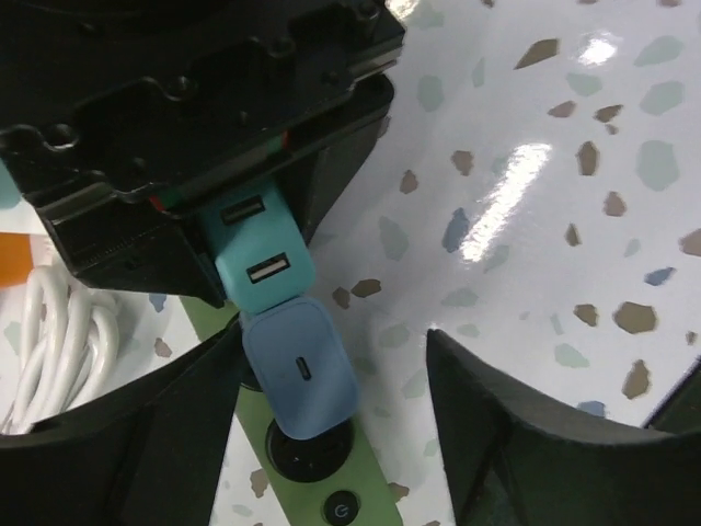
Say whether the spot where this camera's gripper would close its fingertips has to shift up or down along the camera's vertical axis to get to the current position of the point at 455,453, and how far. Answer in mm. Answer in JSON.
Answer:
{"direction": "down", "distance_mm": 23}

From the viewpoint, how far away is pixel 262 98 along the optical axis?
0.080 metres

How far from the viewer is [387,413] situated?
0.693 ft

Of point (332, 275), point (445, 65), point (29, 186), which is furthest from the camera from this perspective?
point (332, 275)

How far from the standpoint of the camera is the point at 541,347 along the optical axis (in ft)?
0.643

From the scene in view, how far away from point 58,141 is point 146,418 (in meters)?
0.050

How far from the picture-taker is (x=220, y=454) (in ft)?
0.402

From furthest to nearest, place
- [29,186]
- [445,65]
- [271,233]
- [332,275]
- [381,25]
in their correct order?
1. [332,275]
2. [445,65]
3. [271,233]
4. [381,25]
5. [29,186]

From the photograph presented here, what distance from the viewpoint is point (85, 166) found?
7.1 cm

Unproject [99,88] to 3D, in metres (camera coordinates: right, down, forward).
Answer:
(-0.042, -0.029, 0.069)

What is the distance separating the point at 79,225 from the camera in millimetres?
84

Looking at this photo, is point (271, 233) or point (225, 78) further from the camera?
point (271, 233)

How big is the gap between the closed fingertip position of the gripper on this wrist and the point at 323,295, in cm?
5.5

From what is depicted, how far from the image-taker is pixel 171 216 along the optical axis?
8.9cm

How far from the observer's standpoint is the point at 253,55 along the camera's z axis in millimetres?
80

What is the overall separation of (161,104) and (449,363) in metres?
0.088

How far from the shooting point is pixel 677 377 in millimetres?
193

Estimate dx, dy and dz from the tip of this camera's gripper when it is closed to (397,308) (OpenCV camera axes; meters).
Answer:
(0.027, -0.005, 0.051)

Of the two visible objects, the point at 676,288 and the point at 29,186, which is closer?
the point at 29,186

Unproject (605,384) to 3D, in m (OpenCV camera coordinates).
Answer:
(0.115, 0.055, 0.197)

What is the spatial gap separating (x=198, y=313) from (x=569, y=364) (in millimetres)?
174

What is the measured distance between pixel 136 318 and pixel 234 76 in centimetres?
17.2

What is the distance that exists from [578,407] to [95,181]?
0.697 feet

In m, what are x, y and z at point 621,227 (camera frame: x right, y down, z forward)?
(0.113, -0.017, 0.181)

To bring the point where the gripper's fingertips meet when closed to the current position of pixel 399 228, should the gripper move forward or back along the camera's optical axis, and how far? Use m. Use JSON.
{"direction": "forward", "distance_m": 0.043}

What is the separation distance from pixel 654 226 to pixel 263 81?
0.578 feet

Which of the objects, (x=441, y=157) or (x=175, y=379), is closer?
(x=175, y=379)
